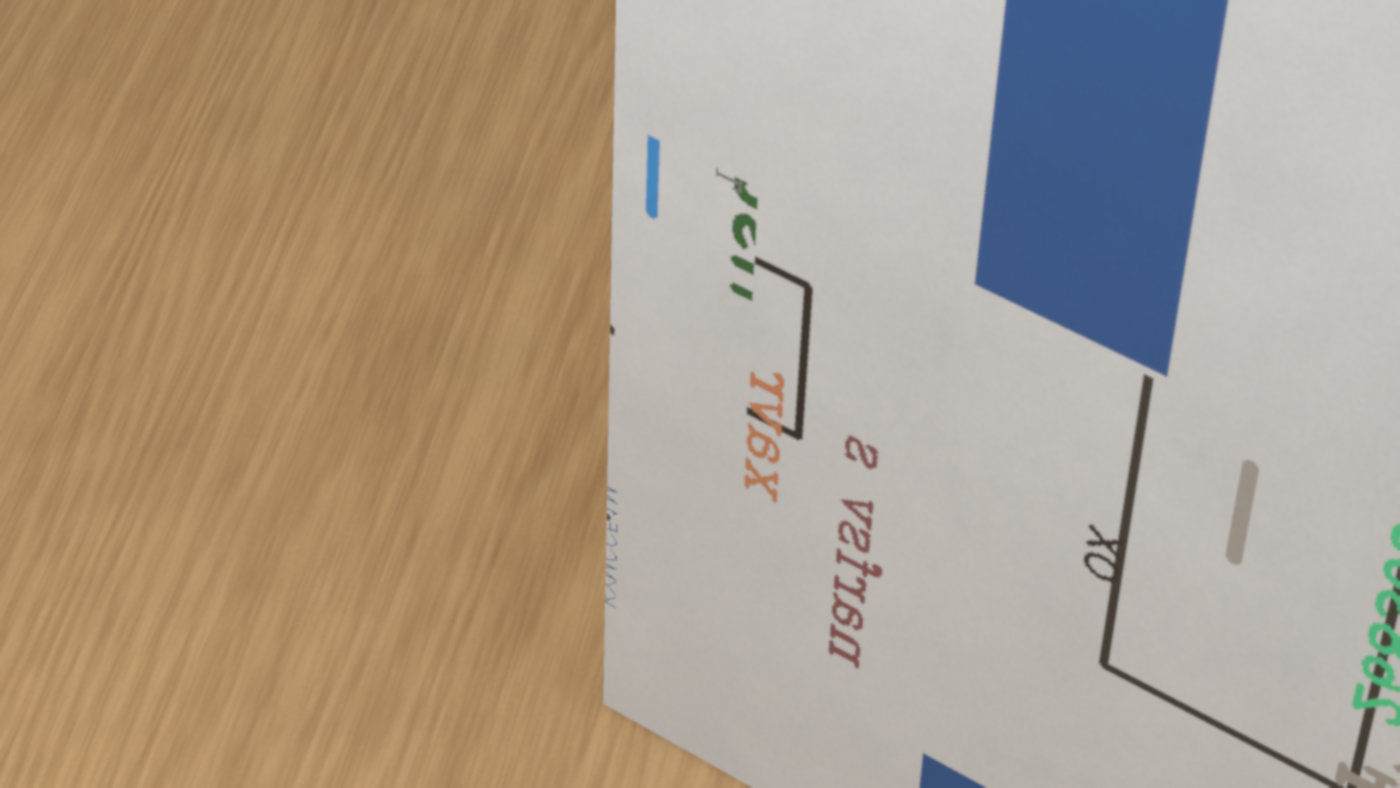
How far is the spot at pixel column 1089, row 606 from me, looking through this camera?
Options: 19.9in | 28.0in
19.9in
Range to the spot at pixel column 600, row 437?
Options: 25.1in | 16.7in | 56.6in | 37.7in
25.1in
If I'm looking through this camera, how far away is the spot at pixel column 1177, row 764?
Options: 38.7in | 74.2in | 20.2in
20.2in
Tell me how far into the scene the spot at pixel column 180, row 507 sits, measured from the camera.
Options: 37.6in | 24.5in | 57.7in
24.5in
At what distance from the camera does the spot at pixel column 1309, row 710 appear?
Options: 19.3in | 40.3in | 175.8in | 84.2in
19.3in
